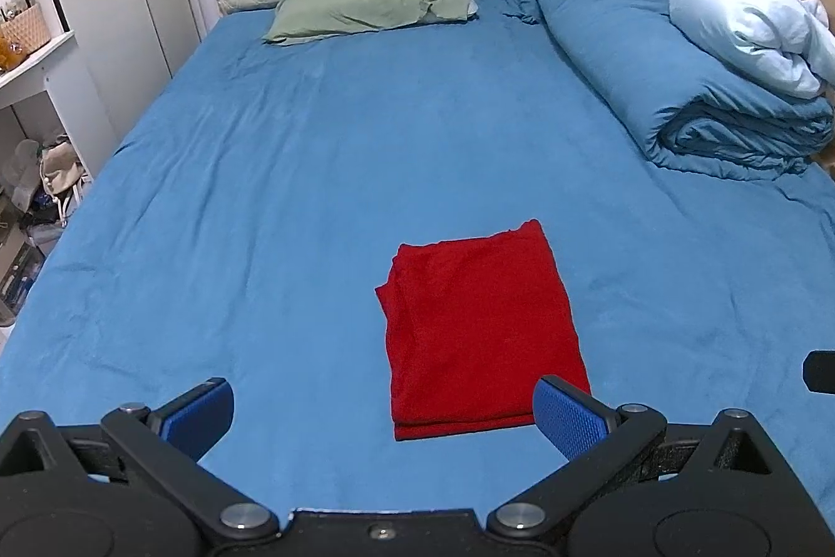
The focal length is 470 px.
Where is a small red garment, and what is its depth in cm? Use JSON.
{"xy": [482, 330], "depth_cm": 53.4}
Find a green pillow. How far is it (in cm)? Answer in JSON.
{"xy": [370, 5], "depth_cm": 126.0}
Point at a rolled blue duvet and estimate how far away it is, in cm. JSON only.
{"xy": [683, 79], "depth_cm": 62.4}
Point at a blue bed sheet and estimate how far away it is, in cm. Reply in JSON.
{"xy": [276, 192], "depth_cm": 77.2}
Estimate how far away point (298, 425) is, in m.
0.48
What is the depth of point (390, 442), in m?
0.46
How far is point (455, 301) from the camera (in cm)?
56.6
